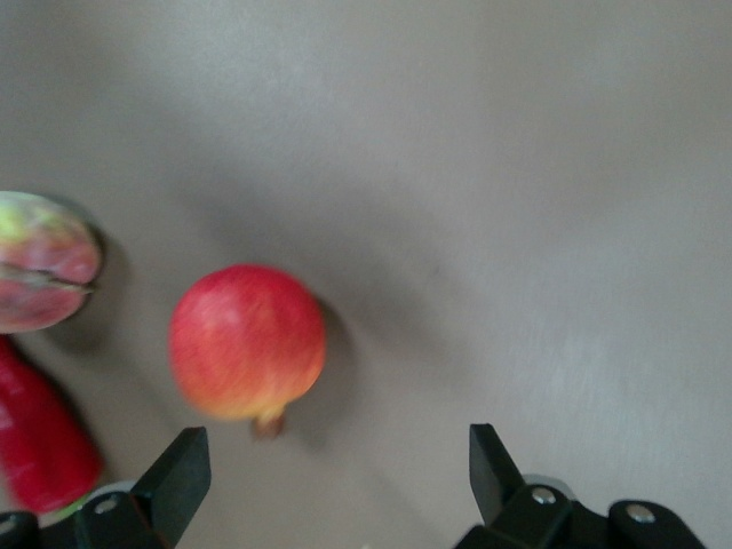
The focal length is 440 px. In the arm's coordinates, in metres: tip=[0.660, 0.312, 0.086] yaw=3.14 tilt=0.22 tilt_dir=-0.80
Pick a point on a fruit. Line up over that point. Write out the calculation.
Fruit: at (247, 340)
Going straight down, the gripper lands at: (372, 387)
Gap right in the picture ≈ -0.047 m
Gap up in the picture ≈ 0.034 m
Picture right, in the arm's axes = (cos(yaw), sin(yaw)) = (cos(3.14), sin(3.14)) = (-1.000, 0.002)
Picture up, in the arm's axes = (-sin(yaw), cos(yaw)) = (-0.002, -1.000)
Move = gap right × picture right + gap up × picture up = -0.047 × (-1.000, 0.002) + 0.034 × (-0.002, -1.000) = (0.047, -0.034) m
Target = tip + move = (0.660, 0.312) + (0.047, -0.034) = (0.707, 0.278) m
Length of the move = √(0.047² + (-0.034)²) = 0.058 m
Already lined up (within 0.02 m)? 0.058 ≥ 0.02, so no
